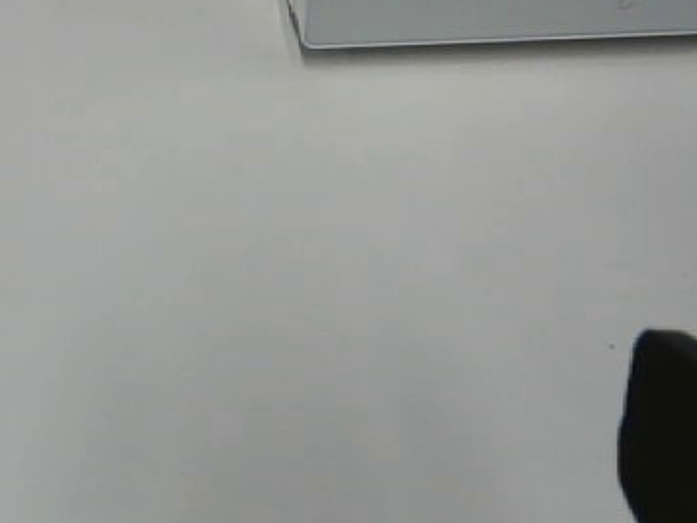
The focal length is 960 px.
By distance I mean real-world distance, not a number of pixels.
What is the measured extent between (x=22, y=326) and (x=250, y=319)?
0.316 feet

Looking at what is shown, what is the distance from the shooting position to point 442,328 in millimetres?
421

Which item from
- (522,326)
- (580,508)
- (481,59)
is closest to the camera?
(580,508)

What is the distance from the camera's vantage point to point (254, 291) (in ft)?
1.39

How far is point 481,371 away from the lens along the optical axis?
0.41 meters

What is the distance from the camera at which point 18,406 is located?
0.38 meters

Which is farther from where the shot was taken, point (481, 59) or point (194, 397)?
point (481, 59)

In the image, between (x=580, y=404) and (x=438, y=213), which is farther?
(x=438, y=213)

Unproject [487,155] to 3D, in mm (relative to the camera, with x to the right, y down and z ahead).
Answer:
(68, -53, 486)

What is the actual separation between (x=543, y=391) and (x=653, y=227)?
0.361 feet

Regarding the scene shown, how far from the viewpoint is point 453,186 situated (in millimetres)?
473

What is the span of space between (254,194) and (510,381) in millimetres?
144

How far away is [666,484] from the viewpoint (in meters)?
0.12

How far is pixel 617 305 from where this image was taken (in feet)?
1.44

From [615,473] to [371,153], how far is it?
18.4cm

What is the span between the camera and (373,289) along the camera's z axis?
431 mm

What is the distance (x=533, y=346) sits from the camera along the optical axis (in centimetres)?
42.2

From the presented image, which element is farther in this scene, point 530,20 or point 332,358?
point 530,20

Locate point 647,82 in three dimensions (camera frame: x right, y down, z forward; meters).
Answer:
(0.158, -0.096, 0.531)

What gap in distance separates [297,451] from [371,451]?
0.03m

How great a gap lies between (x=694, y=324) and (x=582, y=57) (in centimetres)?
17.2

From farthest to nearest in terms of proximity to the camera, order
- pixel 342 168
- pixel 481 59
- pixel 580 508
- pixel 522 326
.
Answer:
pixel 481 59 → pixel 342 168 → pixel 522 326 → pixel 580 508

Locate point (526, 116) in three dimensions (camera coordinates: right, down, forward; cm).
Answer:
(9.1, -7.6, 50.7)
